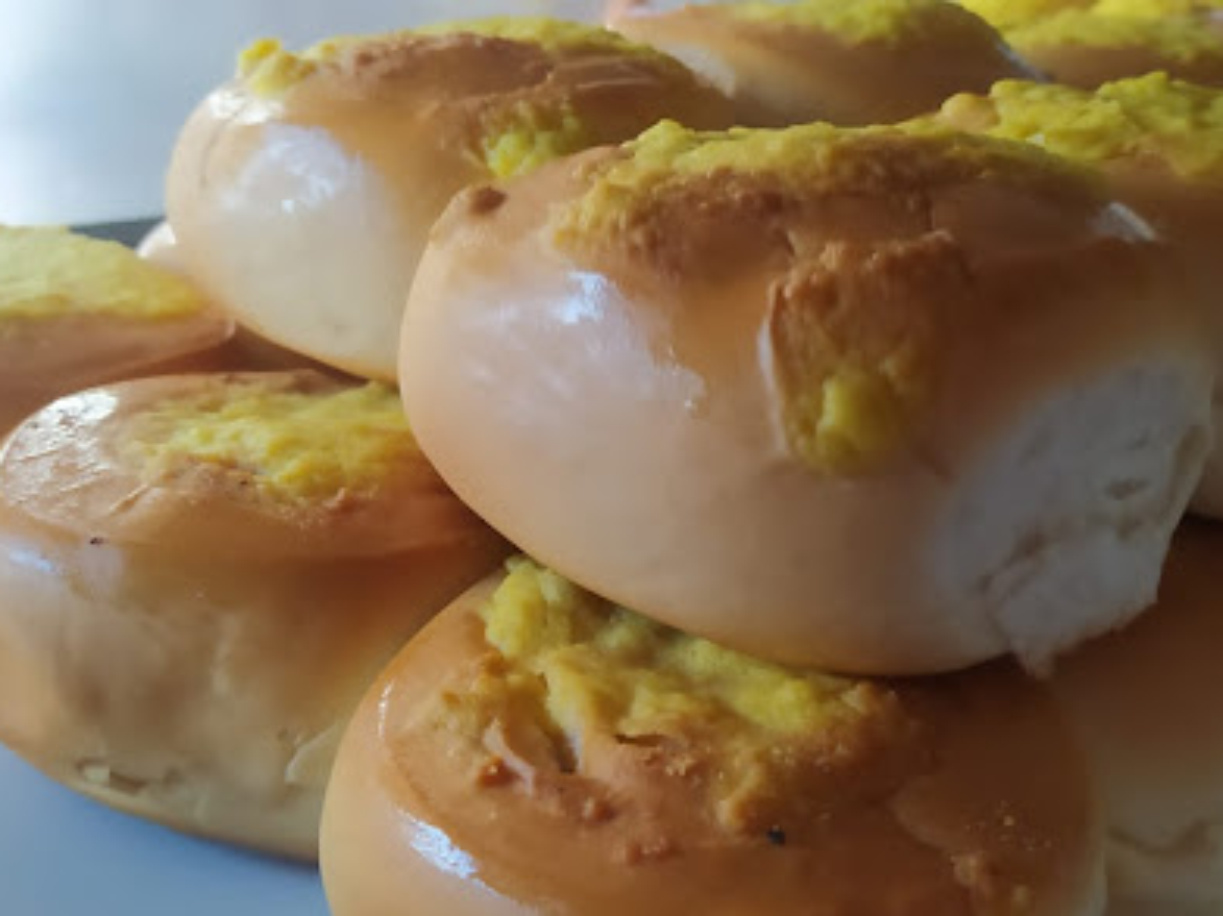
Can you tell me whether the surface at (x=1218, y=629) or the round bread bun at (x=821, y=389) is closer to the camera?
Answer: The round bread bun at (x=821, y=389)
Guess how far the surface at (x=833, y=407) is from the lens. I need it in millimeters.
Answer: 255 mm
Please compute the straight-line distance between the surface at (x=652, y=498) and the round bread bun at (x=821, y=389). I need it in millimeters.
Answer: 22 mm
